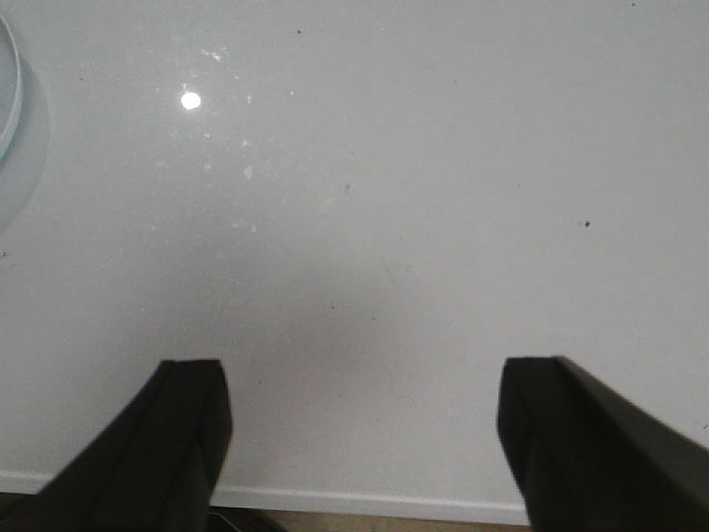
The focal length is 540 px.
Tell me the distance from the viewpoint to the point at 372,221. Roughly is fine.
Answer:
Around 13 in.
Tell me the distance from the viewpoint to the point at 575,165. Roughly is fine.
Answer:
Around 14 in.
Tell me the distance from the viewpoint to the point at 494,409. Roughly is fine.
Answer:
Around 12 in.
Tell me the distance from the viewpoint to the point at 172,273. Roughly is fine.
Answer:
Around 12 in.
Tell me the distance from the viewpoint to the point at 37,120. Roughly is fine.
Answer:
Around 13 in.
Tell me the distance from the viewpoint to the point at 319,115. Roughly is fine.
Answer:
Around 14 in.
